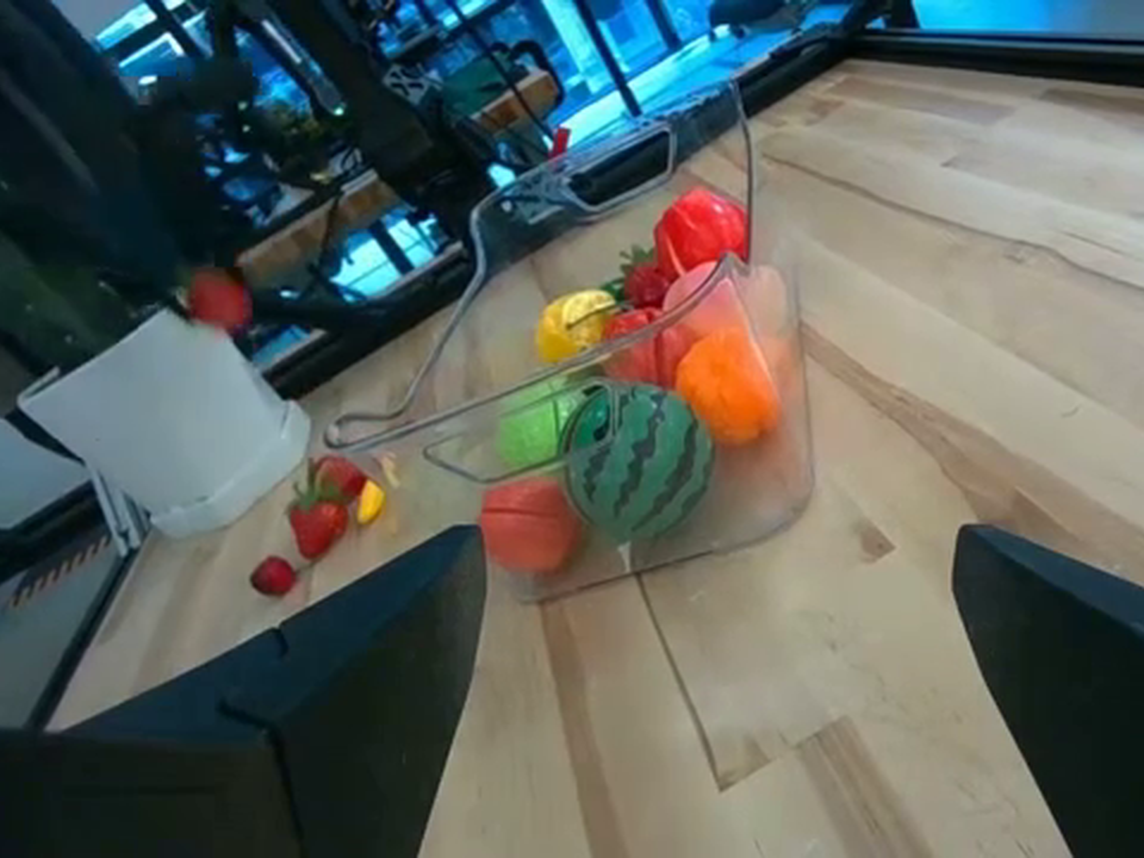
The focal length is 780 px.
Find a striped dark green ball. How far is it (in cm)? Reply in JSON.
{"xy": [632, 461], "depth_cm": 28.7}
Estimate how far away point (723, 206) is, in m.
0.43
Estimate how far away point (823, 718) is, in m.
0.23
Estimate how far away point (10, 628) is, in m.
0.60
